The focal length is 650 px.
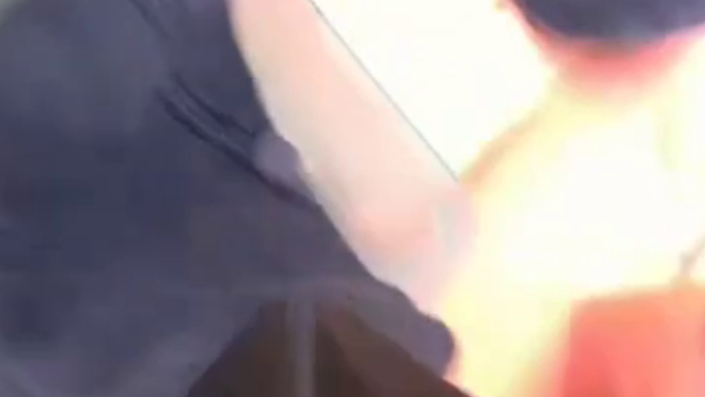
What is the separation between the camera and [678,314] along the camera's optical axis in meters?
0.295

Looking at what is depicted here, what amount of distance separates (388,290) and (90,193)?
136mm

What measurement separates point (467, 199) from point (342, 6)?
10.7cm

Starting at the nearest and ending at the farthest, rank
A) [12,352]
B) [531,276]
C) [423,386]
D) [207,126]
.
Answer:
[423,386], [12,352], [207,126], [531,276]

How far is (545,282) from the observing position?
337mm

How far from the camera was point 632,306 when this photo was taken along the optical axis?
12.59 inches

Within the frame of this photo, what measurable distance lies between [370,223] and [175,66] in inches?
4.39

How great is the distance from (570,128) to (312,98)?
151 millimetres

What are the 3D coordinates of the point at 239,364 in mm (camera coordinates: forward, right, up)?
(78, -14, -20)

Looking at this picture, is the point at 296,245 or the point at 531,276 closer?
the point at 296,245

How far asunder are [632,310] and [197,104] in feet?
0.723

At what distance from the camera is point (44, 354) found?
207 mm

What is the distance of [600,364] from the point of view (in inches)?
12.76

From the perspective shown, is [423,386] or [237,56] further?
[237,56]

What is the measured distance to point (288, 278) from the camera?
0.834 feet

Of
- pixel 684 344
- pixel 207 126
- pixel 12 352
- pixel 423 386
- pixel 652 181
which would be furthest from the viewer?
pixel 652 181

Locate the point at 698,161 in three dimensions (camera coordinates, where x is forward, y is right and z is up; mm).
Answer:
(406, 196, 21)

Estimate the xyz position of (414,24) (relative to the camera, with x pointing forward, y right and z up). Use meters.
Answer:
(0.317, 0.028, 0.082)

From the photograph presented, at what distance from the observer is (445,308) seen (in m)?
0.305

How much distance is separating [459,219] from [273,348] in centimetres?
24.0

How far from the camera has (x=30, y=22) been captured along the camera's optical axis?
197 millimetres

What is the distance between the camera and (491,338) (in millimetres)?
316

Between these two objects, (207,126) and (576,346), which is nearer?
(207,126)
